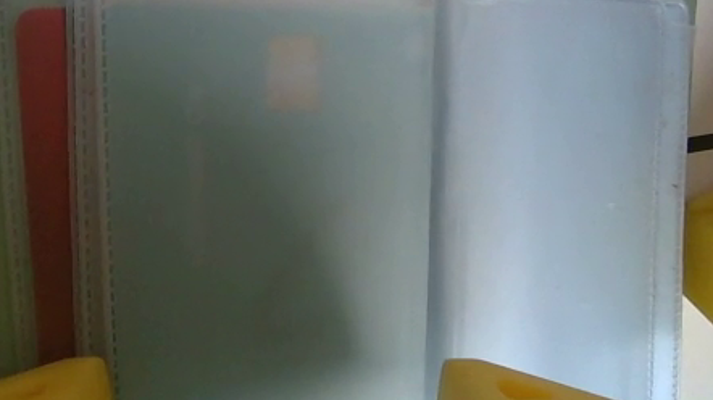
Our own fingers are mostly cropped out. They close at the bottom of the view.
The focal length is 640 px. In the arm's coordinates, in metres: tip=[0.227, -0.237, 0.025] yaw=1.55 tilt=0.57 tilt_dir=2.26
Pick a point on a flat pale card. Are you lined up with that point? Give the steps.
Flat pale card: at (268, 249)
Where the gripper would land: (255, 369)
Gap right in the picture ≈ 0.002 m
Gap up in the picture ≈ 0.019 m
Picture right, in the arm's axes = (cos(yaw), sin(yaw)) = (cos(1.55), sin(1.55)) = (0.021, 1.000)
Picture up, in the arm's axes = (-sin(yaw), cos(yaw)) = (-1.000, 0.021)
Move = gap right * picture right + gap up * picture up = 0.002 * (0.021, 1.000) + 0.019 * (-1.000, 0.021) = (-0.019, 0.002) m
Target = tip + move = (0.227, -0.237) + (-0.019, 0.002) = (0.208, -0.235) m
Length of the move = sqrt((-0.019)^2 + 0.002^2) = 0.019 m
Lined up (within 0.02 m)? 0.019 < 0.02, so yes
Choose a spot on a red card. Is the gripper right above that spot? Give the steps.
Red card: at (45, 186)
Where the gripper would land: (255, 369)
Gap right in the picture ≈ -0.030 m
Gap up in the picture ≈ 0.030 m
Picture right, in the arm's axes = (cos(yaw), sin(yaw)) = (cos(1.55), sin(1.55)) = (0.021, 1.000)
Picture up, in the arm's axes = (-sin(yaw), cos(yaw)) = (-1.000, 0.021)
Move = gap right * picture right + gap up * picture up = -0.030 * (0.021, 1.000) + 0.030 * (-1.000, 0.021) = (-0.031, -0.029) m
Target = tip + move = (0.227, -0.237) + (-0.031, -0.029) = (0.196, -0.266) m
Length of the move = sqrt((-0.031)^2 + (-0.029)^2) = 0.042 m
Lined up (within 0.02 m)? 0.042 >= 0.02, so no
